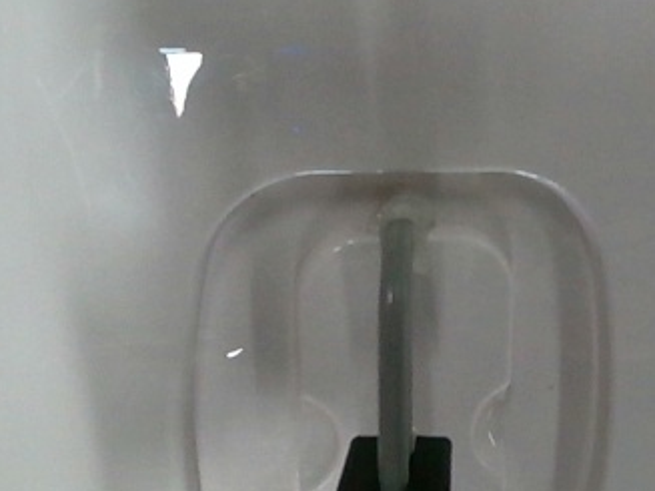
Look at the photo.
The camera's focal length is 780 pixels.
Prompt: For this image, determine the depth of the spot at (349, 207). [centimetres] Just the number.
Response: 18.7

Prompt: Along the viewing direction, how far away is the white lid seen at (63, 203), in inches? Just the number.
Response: 7.4

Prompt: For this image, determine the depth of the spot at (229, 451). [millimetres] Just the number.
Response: 199

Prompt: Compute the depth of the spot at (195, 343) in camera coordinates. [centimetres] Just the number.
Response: 19.5

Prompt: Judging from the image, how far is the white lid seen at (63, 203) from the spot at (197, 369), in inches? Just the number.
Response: 2.0

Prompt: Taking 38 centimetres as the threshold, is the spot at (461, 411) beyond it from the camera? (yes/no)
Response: no

